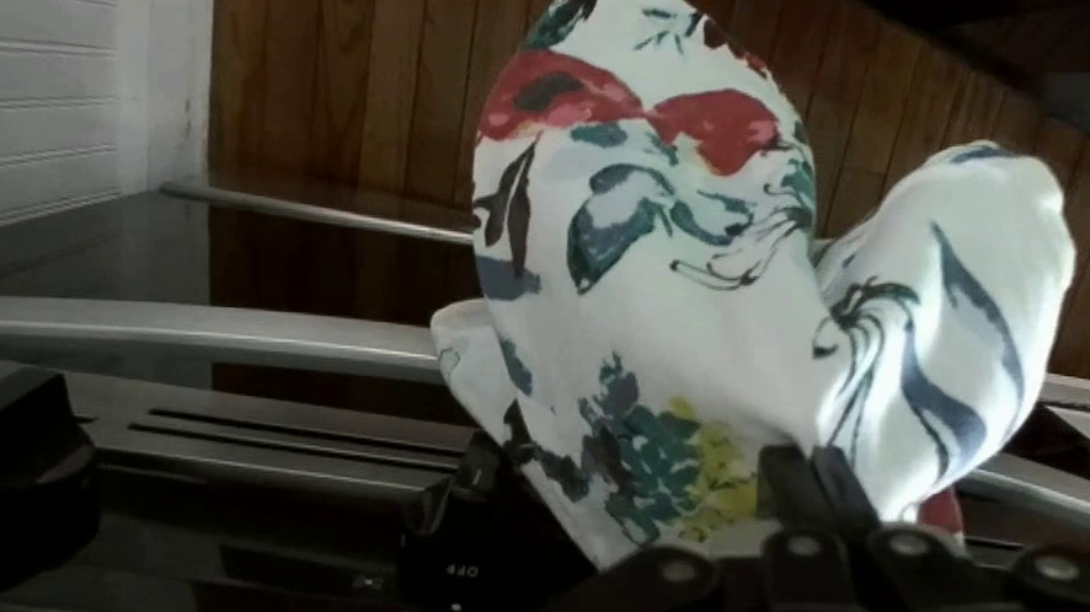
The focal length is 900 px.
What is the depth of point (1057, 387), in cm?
110.1
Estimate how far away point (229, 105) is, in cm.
103.5
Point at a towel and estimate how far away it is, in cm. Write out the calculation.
Position in the image: (648, 285)
Opposite edges: (473, 197), (999, 451)
Apparent span = sqrt((999 - 473)^2 + (451 - 197)^2) = 584 px
Real span: about 11.3 cm
Depth = focal length * real span / apparent span = 900 * 11.3 / 584 = 17.4 cm
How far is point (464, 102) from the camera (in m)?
1.04
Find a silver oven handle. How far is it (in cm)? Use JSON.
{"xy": [144, 323], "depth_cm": 36.2}
